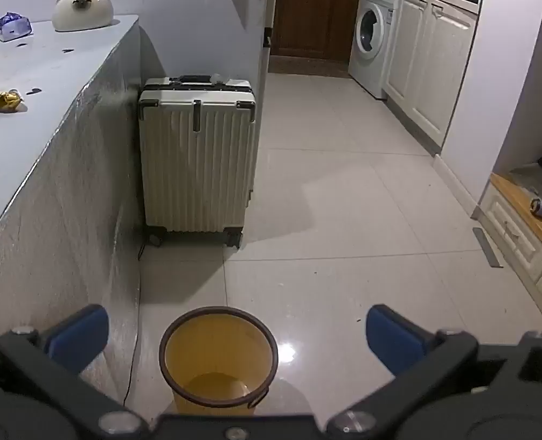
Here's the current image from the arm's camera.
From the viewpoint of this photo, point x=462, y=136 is 181.4 cm away.
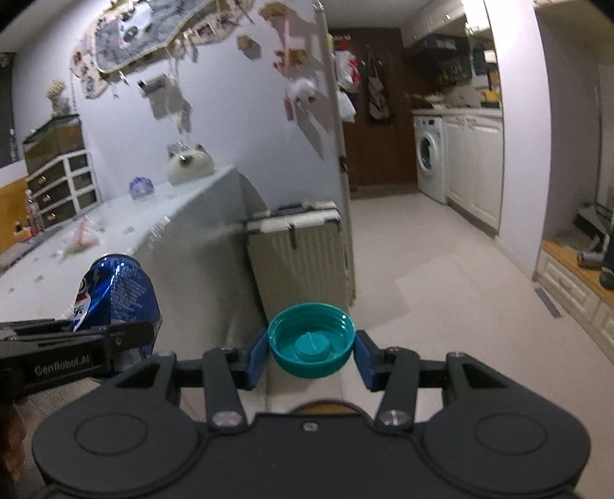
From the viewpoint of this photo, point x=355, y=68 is 241.3 cm away.
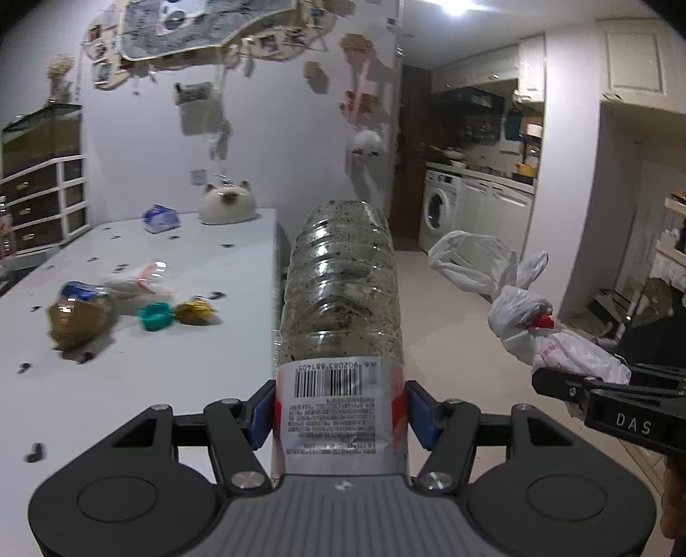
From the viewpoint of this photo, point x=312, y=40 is 78.3 cm away.
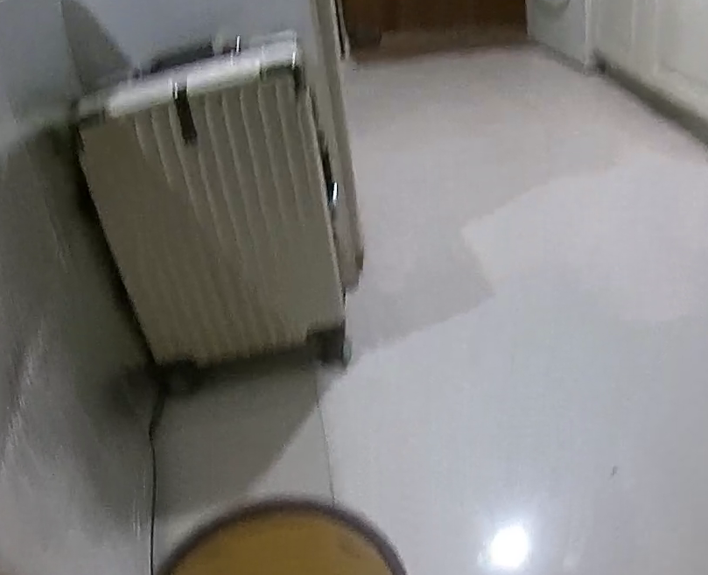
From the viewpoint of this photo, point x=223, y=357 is 111.6 cm away.
